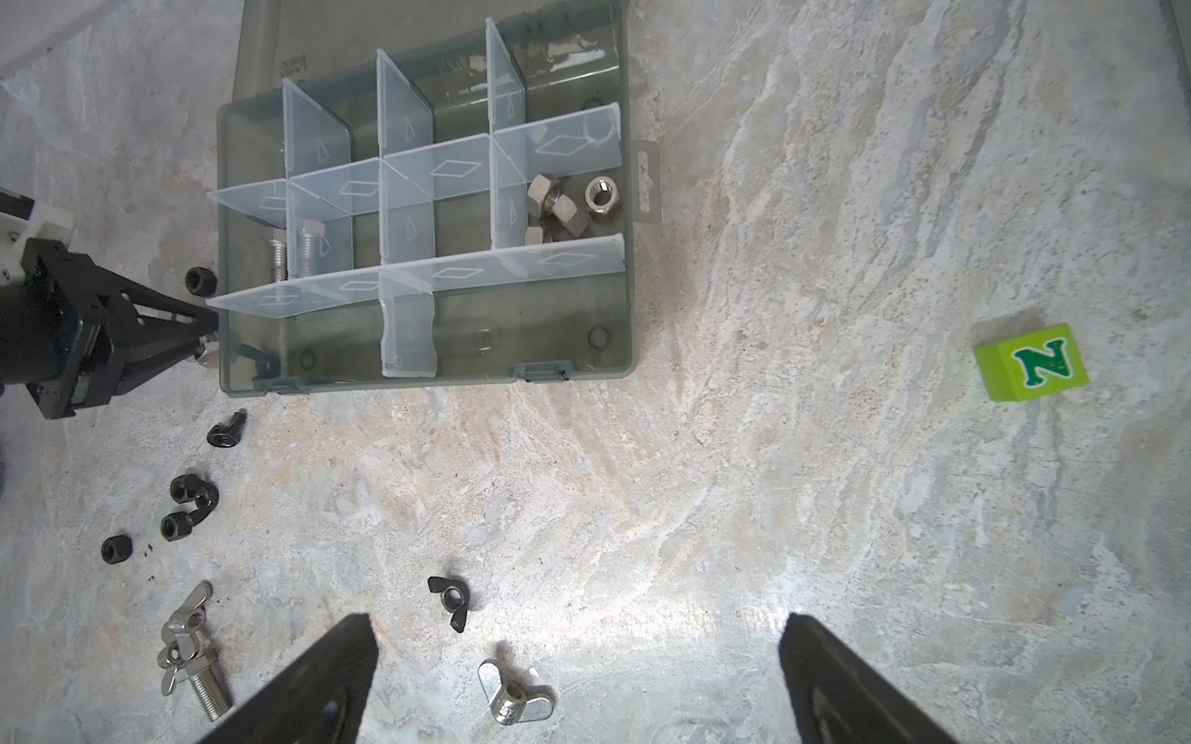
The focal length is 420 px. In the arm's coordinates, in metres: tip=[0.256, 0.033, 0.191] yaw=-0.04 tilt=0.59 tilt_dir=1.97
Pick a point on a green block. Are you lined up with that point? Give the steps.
Green block: pixel (1031, 365)
Going straight down, the gripper lands at: (649, 501)
Offset right in the image: about 0.187 m
Offset up in the image: about 0.072 m
Image right, in the arm's axes = (cos(yaw), sin(yaw)) = (cos(-0.04), sin(-0.04)) = (0.999, -0.040)
Image up, in the arm's axes = (-sin(yaw), cos(yaw)) = (0.040, 0.999)
Move = offset right * image right + offset up * image up = 0.187 * (0.999, -0.040) + 0.072 * (0.040, 0.999) = (0.190, 0.064) m
Goal = tip + move = (0.256, 0.033) + (0.190, 0.064) = (0.446, 0.097) m
Length of the move = sqrt(0.190^2 + 0.064^2) = 0.200 m
Lined up (within 0.02 m)? 0.200 >= 0.02, so no
